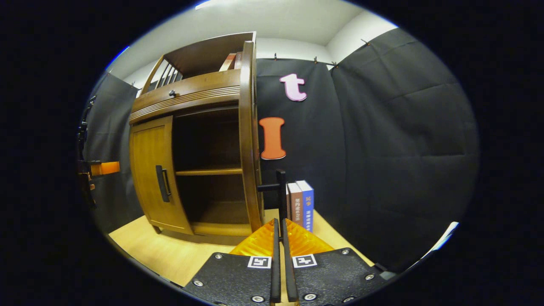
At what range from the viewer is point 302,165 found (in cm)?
93.7

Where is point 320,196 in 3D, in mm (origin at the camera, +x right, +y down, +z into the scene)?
(360, 343, 954)

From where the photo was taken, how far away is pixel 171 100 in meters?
0.297

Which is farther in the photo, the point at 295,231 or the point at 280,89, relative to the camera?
the point at 280,89

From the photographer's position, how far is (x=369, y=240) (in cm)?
61.6

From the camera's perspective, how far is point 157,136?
0.308 meters

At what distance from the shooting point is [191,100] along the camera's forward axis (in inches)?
12.03

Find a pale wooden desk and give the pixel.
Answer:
(170, 250)

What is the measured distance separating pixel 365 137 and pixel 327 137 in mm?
291

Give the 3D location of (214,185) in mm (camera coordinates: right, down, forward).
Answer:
(-373, 209, 799)

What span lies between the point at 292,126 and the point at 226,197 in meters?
0.705

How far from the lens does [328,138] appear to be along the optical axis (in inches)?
37.69

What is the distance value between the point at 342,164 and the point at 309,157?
28.9 cm

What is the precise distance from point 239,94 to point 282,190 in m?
0.308

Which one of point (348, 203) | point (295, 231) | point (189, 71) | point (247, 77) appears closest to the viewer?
point (295, 231)

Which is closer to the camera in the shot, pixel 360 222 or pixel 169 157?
pixel 169 157

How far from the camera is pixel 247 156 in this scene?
0.300 meters

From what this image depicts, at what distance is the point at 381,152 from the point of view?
0.667 meters
